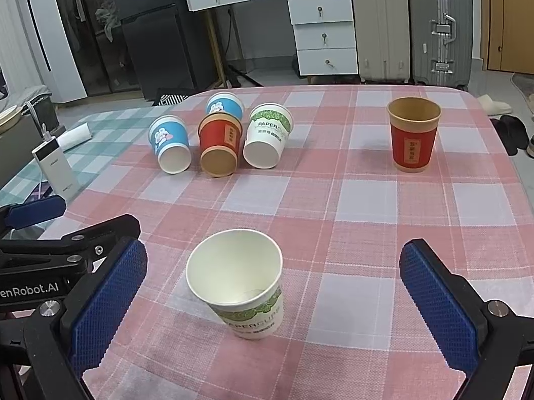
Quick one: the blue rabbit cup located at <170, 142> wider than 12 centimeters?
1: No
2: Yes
1: No

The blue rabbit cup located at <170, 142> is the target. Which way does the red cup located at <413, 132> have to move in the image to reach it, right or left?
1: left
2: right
1: left

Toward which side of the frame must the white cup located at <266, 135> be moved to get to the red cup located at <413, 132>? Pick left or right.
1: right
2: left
1: right

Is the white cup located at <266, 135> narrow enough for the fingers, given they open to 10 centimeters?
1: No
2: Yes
2: Yes

